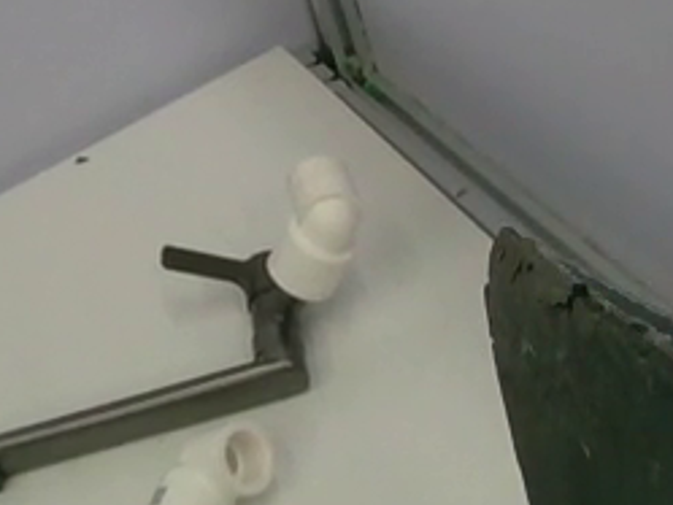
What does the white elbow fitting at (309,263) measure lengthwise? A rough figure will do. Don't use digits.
three inches
